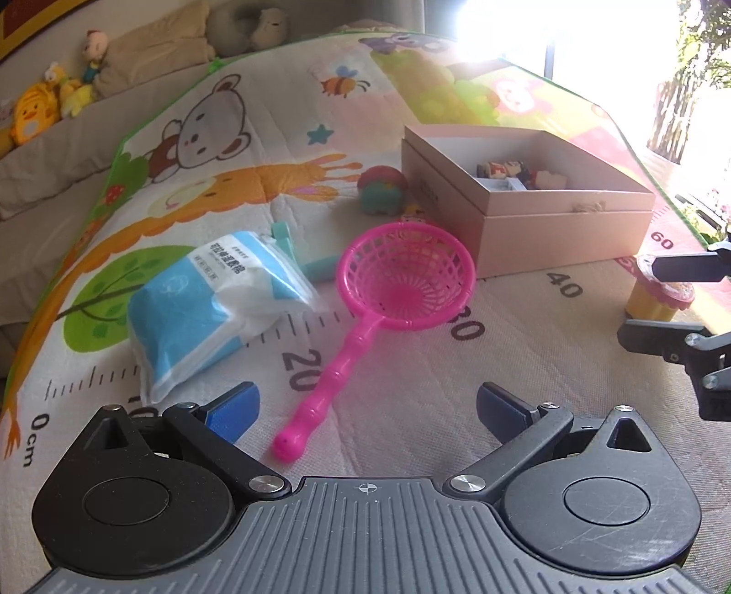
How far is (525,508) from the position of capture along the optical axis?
0.050 metres

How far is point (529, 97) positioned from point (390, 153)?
11.06 inches

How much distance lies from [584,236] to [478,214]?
101 mm

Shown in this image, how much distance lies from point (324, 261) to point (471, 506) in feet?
0.661

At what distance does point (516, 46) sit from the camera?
2201mm

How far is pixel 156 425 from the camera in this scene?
0.083 metres

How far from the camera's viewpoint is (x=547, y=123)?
0.447 meters

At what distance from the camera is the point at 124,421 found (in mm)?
75

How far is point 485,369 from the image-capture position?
18.0cm

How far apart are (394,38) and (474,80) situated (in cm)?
19.5

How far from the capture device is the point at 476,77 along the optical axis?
1.557ft

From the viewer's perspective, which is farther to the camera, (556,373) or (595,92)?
(595,92)

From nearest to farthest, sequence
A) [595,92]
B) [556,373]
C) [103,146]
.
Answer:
1. [556,373]
2. [103,146]
3. [595,92]

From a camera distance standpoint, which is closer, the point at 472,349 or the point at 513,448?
the point at 513,448

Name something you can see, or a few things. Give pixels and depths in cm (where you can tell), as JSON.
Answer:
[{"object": "pink open box", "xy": [526, 201], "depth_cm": 20.3}, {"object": "pink toy net", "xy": [402, 279]}]

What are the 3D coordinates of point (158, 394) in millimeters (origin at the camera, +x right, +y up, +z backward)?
(-108, -48, -150)

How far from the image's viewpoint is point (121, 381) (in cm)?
17.3

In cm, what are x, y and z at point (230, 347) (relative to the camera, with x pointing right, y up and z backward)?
(-7.9, -2.6, -18.7)
